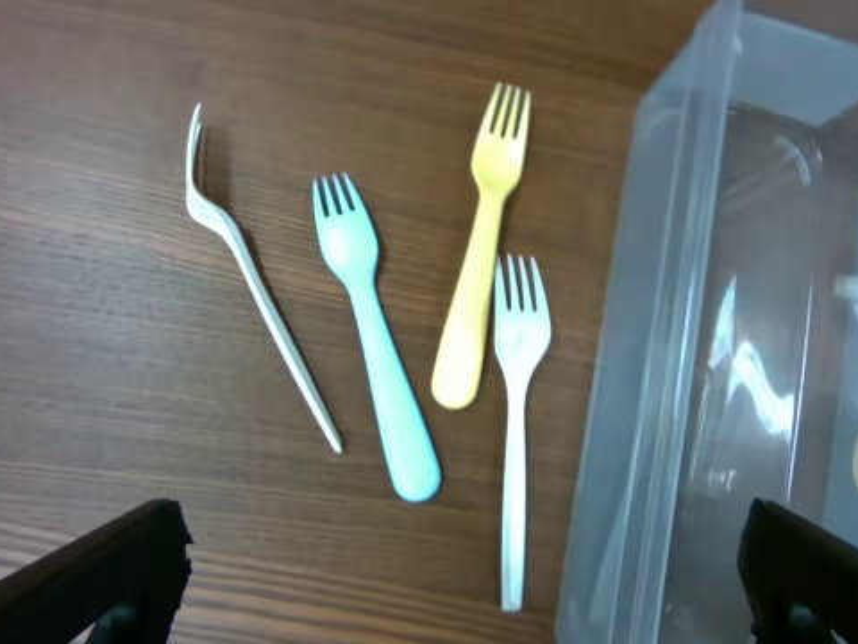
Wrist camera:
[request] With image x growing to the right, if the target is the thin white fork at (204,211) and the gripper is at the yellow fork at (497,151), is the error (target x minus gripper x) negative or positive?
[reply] negative
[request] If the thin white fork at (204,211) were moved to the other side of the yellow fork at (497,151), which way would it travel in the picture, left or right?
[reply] right
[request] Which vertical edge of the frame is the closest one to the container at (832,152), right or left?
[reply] right
